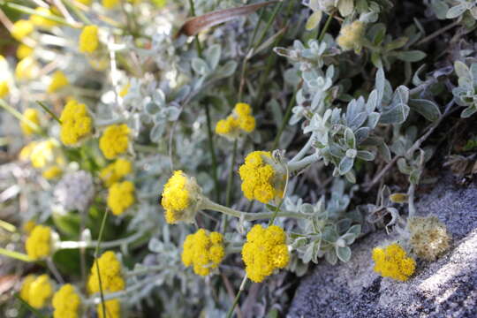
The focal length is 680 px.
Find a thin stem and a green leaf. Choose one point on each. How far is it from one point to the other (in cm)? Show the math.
Thin stem: at (246, 214), depth ≈ 28.1 cm
Green leaf: at (426, 109), depth ≈ 30.0 cm
Difference in the image plane ≈ 9.1 cm
Depth difference = 30.0 - 28.1 = 1.9 cm
Distance = sqrt(difference in the image plane^2 + depth difference^2) = sqrt(9.1^2 + 1.9^2) = 9.3 cm
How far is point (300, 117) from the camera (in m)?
0.32
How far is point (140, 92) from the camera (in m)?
0.35
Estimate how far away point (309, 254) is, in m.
0.29
